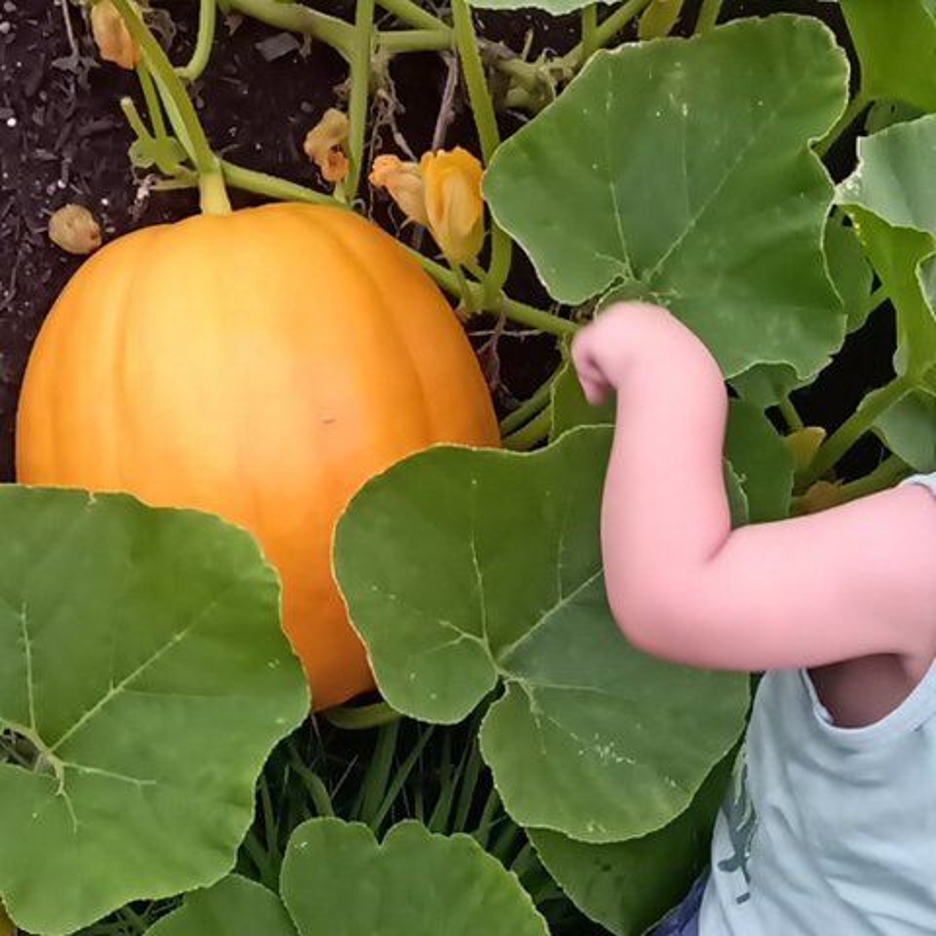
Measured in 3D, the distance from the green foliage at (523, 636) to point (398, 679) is 0.1 meters.
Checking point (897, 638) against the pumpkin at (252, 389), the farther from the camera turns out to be the pumpkin at (252, 389).
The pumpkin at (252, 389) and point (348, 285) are 0.1 meters apart.
